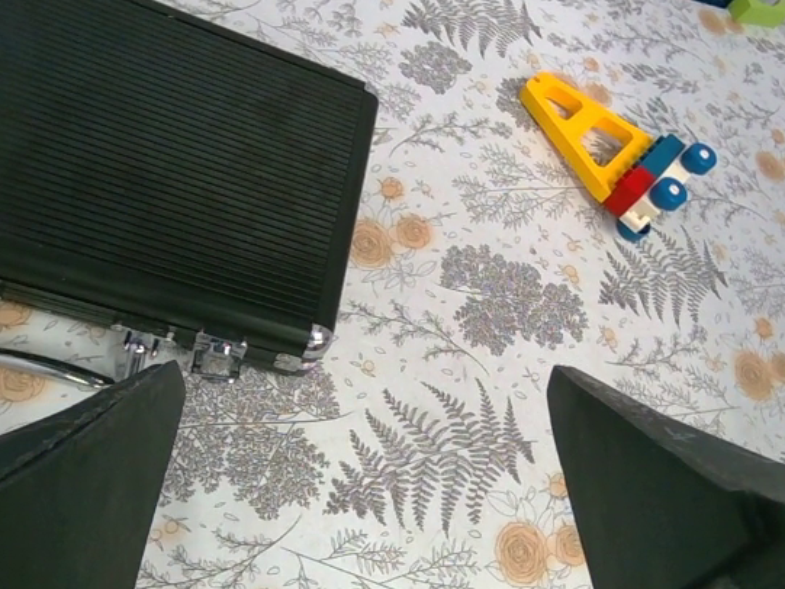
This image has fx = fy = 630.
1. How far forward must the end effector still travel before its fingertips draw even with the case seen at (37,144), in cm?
Moving straight along its axis, the tool tip reaches the level of the case seen at (37,144) after 19.6 cm.
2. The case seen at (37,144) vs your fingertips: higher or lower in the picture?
In the picture, the case seen at (37,144) appears higher than the fingertips.
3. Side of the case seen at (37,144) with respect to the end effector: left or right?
To grasp the case seen at (37,144), the jaws have to slide left.
